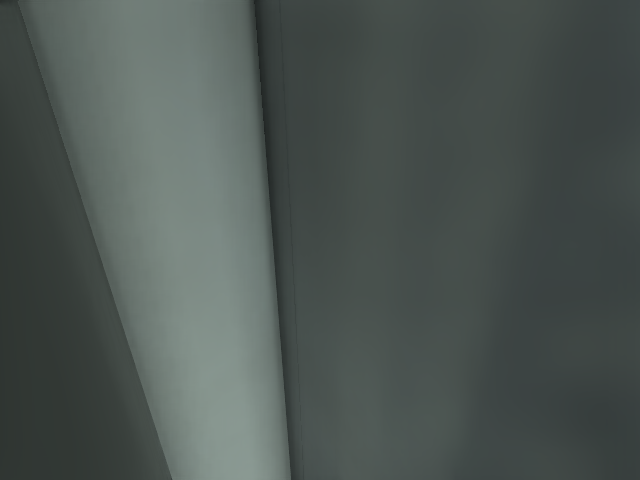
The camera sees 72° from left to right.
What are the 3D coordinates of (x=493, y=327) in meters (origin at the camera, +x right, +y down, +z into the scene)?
(0.061, 0.031, 0.153)

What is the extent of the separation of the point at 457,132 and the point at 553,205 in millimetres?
39

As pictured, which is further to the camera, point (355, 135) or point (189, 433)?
point (189, 433)

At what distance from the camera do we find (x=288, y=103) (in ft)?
0.81

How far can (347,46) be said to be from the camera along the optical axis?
7.20 inches

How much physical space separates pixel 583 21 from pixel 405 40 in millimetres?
63

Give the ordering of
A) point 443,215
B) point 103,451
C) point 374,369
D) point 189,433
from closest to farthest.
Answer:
point 103,451
point 443,215
point 374,369
point 189,433

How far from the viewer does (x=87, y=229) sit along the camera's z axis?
19.5 cm

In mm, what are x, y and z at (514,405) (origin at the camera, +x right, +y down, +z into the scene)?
(68, 58, 154)

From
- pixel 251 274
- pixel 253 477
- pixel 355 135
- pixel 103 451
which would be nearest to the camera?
pixel 103 451

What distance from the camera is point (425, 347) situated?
0.630ft

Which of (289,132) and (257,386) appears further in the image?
(257,386)

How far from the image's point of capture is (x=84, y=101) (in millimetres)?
229

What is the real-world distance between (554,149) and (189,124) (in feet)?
0.68

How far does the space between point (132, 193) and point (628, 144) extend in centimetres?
24.5

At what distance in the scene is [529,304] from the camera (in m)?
0.14

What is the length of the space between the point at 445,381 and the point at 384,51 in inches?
5.35

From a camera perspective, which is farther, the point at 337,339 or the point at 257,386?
the point at 257,386

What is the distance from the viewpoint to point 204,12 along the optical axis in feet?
0.78

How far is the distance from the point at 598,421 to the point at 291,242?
0.20 meters

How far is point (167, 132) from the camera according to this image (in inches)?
10.11

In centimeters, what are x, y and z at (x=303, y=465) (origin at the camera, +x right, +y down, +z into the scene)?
(-1.6, 22.2, 43.0)

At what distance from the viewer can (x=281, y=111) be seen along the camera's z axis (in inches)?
10.09
